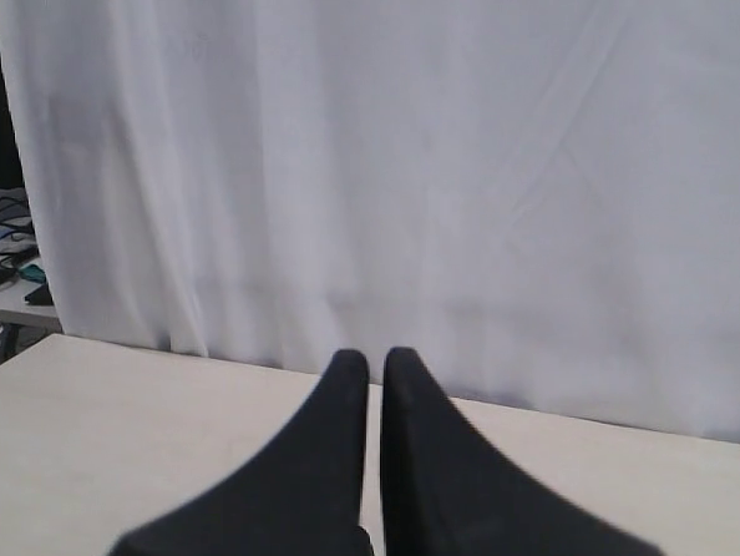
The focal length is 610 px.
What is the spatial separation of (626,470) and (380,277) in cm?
31.2

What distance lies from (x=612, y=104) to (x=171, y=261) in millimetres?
541

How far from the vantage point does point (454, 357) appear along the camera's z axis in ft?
2.36

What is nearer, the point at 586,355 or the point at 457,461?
the point at 457,461

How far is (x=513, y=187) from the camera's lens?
608 millimetres

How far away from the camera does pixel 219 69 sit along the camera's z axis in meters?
0.66

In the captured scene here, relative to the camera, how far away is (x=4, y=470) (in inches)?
25.91

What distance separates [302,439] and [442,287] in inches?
23.98

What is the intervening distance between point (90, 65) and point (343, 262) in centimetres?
37.0

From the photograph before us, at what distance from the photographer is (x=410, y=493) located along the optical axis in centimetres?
7.4

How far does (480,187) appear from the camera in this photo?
619mm

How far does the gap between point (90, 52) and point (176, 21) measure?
4.56 inches

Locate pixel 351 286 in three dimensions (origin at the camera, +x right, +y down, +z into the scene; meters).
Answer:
(-0.021, 0.009, 0.725)

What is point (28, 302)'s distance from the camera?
1040 mm

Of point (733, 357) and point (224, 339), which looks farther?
point (224, 339)

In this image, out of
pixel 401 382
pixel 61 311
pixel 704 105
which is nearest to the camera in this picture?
pixel 401 382

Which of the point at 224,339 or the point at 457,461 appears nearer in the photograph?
the point at 457,461

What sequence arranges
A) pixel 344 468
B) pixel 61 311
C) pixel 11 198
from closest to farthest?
1. pixel 344 468
2. pixel 61 311
3. pixel 11 198

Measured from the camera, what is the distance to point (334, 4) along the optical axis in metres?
0.59

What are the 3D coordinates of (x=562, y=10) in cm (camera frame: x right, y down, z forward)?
(16.6, -23.1, 52.6)

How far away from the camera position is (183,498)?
0.60m

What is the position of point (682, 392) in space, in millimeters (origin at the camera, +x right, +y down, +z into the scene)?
(315, 114, 639)

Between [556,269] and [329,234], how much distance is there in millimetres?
251
